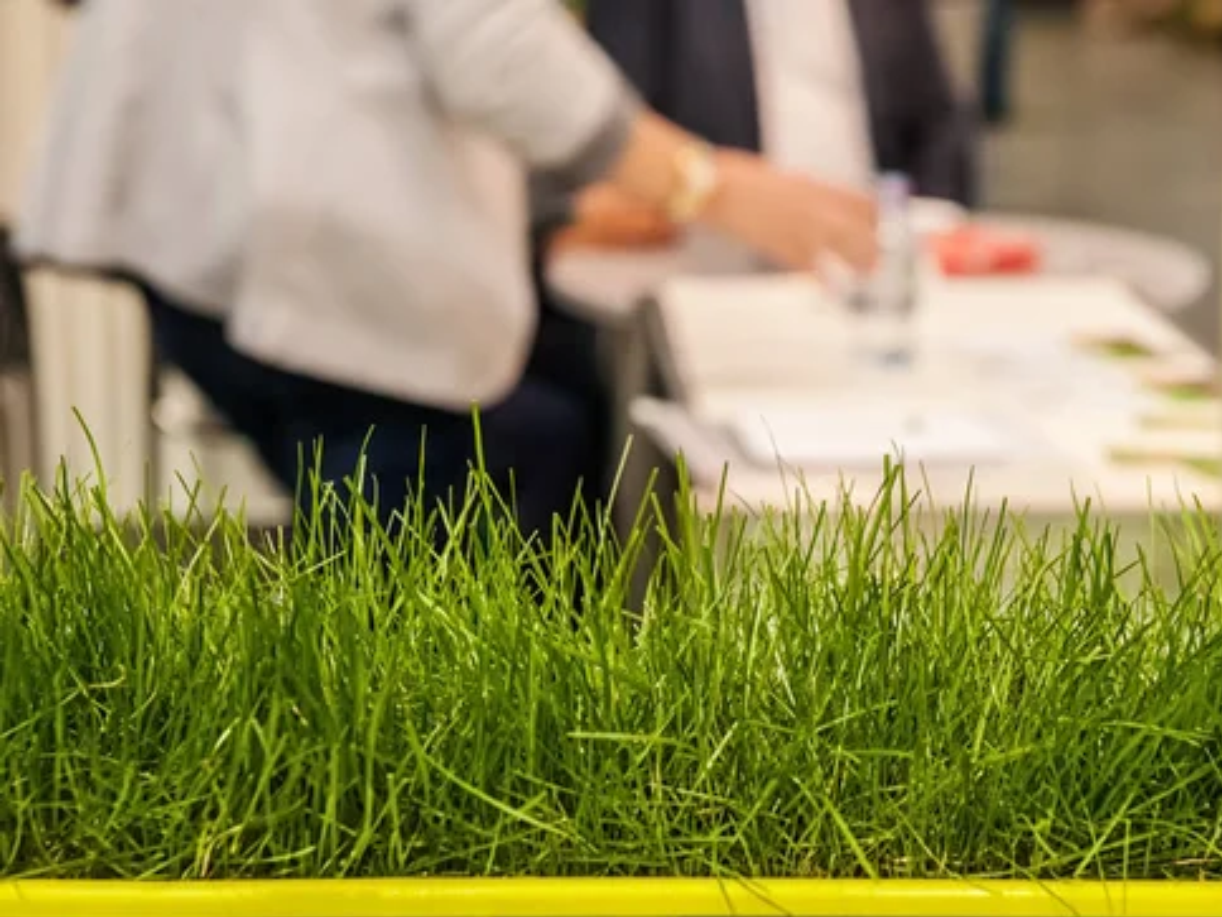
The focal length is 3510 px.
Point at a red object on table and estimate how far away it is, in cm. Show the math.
Pixel: (985, 253)
Edge pixels: (935, 248), (1038, 256)
Size in the image = sqrt((1038 - 935)^2 + (256 - 248)^2) = 103 px
Physical size: about 11.7 cm
Depth = focal length * physical size / size in the image = 3510 * 11.7 / 103 = 398.7 cm
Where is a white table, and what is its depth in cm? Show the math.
Pixel: (1059, 241)
Edge pixels: (549, 276), (1205, 261)
Size in the image = sqrt((1205 - 549)^2 + (276 - 261)^2) = 656 px
Physical size: about 75.9 cm
Depth = focal length * physical size / size in the image = 3510 * 75.9 / 656 = 406.1 cm
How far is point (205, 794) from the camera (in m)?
1.760
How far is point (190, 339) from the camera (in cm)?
305.1
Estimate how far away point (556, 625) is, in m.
1.811
